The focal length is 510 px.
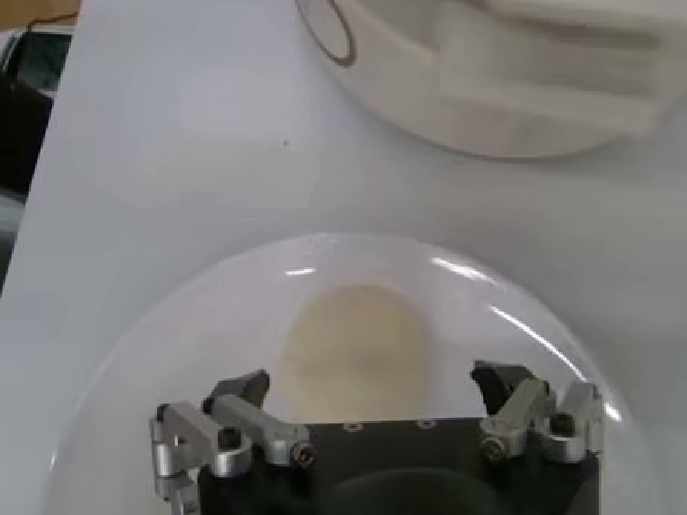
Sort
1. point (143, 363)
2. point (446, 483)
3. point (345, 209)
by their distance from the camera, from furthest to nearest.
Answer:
point (345, 209) > point (143, 363) > point (446, 483)

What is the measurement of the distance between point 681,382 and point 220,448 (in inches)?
10.93

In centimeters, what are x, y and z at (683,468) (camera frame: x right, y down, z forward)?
(19.3, 11.9, 28.3)

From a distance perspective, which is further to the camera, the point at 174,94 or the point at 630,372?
the point at 174,94

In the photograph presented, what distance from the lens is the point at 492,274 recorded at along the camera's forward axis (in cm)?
29.1

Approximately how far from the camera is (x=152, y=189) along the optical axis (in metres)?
0.316

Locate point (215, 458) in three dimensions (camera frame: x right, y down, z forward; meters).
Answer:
(-0.036, 0.057, 0.143)

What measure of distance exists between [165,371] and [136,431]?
3.5 cm

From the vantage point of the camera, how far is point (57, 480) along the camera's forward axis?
262 millimetres

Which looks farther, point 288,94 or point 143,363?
point 288,94

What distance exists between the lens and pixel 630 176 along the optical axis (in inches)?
12.75

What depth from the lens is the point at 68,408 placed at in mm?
284

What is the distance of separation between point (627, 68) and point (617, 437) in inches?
7.67

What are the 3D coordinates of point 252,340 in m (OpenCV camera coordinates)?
(-0.051, 0.047, 0.286)

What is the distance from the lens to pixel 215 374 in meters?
0.283

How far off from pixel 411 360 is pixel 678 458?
16.2 cm

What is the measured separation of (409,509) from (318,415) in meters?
0.162

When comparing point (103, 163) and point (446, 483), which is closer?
point (446, 483)

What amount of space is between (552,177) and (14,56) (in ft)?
3.272

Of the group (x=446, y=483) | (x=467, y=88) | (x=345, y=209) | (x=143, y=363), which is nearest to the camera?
(x=446, y=483)

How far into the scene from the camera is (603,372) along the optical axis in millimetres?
296

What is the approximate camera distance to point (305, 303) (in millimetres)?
289

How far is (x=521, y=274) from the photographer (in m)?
0.307
